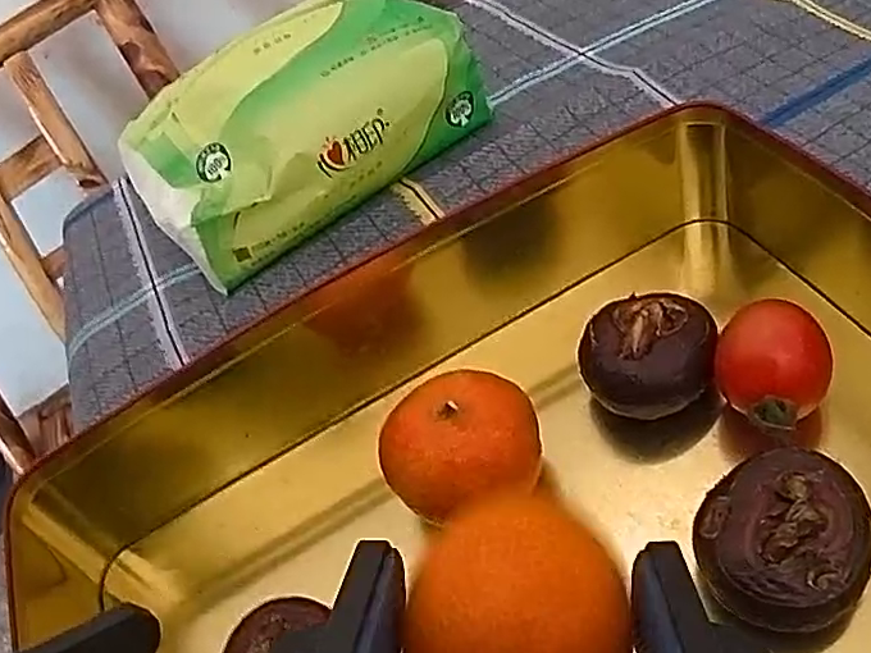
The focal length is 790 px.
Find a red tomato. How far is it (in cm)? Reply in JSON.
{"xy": [771, 368], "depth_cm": 18.4}
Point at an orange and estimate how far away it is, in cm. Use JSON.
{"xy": [515, 611], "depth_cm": 9.8}
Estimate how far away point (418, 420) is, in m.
0.187
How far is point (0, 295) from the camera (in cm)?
83.6
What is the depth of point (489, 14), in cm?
39.6
